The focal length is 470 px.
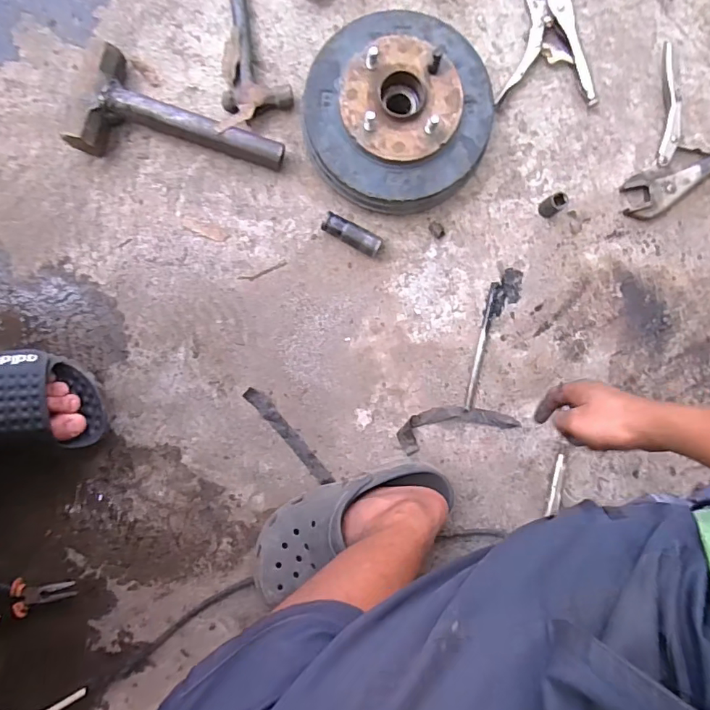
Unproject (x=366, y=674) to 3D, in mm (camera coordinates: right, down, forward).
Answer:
(6, 169, 249)

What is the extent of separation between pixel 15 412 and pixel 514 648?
56.4cm

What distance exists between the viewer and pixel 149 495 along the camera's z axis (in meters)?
0.61

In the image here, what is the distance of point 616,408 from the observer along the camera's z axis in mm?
439

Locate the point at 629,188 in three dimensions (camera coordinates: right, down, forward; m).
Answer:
(0.361, -0.219, 0.619)

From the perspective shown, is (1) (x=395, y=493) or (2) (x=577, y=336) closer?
(1) (x=395, y=493)

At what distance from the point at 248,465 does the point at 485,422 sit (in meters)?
0.32

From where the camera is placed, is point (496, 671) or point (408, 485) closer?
point (496, 671)

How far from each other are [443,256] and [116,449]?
1.624ft

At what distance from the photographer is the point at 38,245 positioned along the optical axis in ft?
1.95

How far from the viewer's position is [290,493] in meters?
0.62

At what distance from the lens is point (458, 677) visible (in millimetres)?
231

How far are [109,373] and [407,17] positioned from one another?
572 mm

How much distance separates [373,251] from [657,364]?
407 millimetres

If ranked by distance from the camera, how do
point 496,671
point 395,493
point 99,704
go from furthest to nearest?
point 99,704 > point 395,493 > point 496,671

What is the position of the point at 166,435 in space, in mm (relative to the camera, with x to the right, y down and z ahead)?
(-246, 104, 613)

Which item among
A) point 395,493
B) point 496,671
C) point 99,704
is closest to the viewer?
point 496,671

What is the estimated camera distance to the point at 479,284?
0.62 m

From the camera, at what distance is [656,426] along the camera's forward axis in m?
0.41

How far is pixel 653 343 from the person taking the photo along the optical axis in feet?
2.06

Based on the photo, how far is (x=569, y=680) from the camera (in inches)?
8.90

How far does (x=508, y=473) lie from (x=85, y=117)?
2.236 feet
